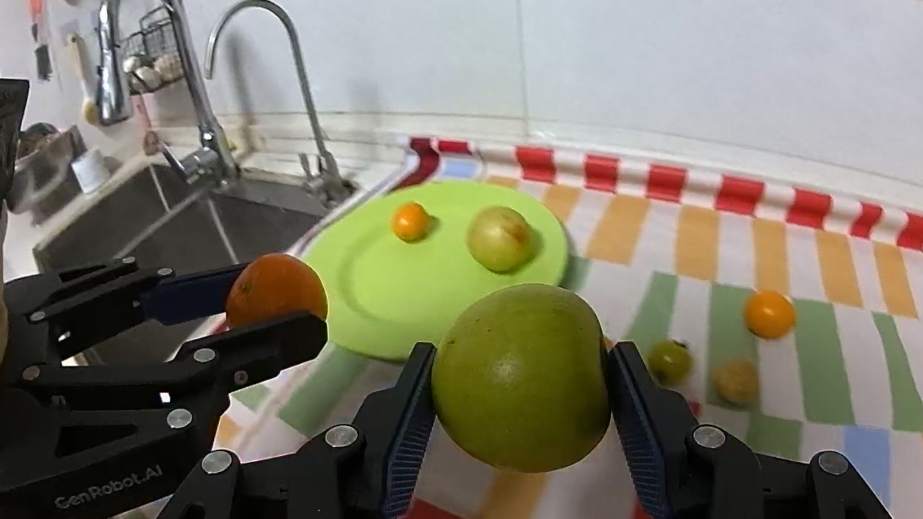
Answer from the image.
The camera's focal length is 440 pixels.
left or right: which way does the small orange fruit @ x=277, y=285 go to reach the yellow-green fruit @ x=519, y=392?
right
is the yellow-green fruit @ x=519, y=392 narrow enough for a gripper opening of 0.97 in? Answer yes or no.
no
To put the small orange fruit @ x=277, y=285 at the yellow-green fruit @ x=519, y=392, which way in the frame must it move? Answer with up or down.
down
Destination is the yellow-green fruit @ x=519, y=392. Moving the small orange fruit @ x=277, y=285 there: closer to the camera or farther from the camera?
closer
